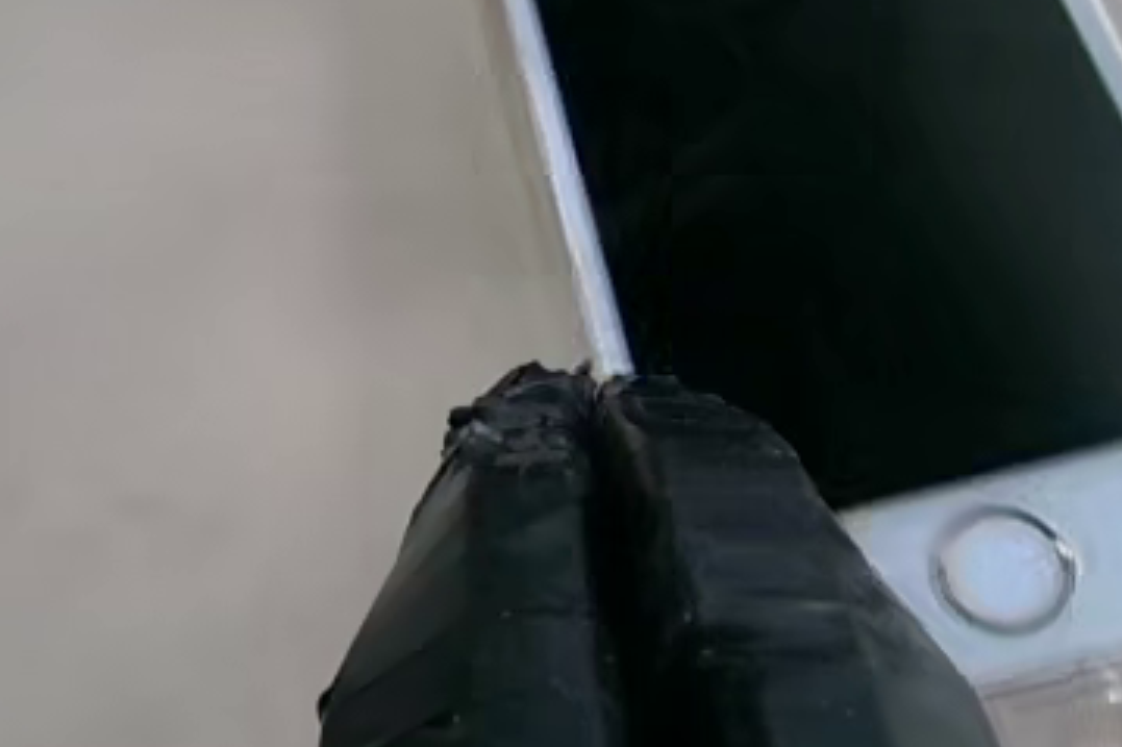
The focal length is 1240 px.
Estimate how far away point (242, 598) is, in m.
0.12
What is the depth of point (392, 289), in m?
0.13
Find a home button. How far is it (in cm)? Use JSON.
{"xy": [1007, 570], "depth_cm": 10.6}
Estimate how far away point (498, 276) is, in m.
0.13
